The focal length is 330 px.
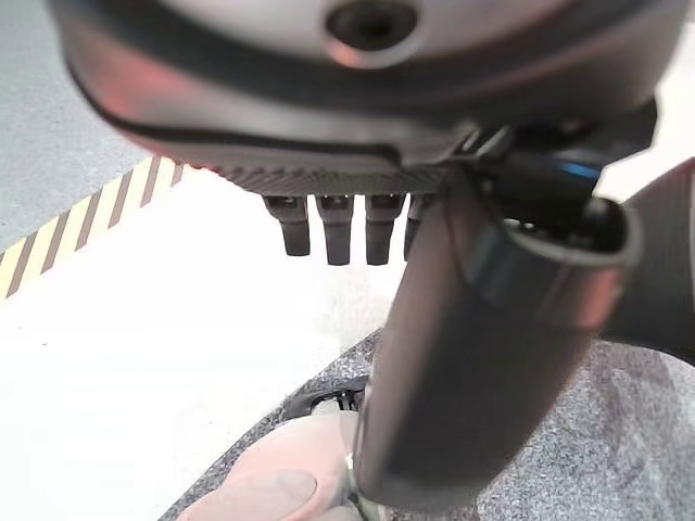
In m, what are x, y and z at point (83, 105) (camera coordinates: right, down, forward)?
(-0.729, -0.441, 0.841)

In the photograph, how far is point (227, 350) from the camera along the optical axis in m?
0.527

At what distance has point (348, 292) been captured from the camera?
556 millimetres

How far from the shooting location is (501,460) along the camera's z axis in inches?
3.02

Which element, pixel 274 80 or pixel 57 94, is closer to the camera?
pixel 274 80

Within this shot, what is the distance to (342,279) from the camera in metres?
0.562

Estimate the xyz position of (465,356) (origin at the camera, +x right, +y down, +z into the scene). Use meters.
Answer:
(0.019, 0.015, 0.062)

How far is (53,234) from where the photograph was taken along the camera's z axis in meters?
0.672

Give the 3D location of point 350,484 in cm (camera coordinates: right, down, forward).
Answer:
(-0.9, 11.8, 18.9)

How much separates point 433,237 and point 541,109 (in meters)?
0.027

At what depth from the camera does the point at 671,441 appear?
1.576 ft

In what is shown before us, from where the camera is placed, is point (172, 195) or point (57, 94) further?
point (57, 94)

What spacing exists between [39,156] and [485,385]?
112.1 cm

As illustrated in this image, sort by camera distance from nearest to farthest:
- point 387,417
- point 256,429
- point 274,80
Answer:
point 274,80 < point 387,417 < point 256,429

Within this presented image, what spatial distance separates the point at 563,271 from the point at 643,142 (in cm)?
3.1

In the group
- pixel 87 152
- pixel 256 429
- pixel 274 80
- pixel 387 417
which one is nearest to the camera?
pixel 274 80

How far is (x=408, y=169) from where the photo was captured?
0.067 m

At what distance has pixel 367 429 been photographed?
0.093 metres

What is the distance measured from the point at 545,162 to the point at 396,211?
85 mm

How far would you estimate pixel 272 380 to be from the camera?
513 millimetres

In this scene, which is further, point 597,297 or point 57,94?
point 57,94

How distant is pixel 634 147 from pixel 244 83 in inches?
2.62

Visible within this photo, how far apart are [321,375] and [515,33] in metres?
0.512
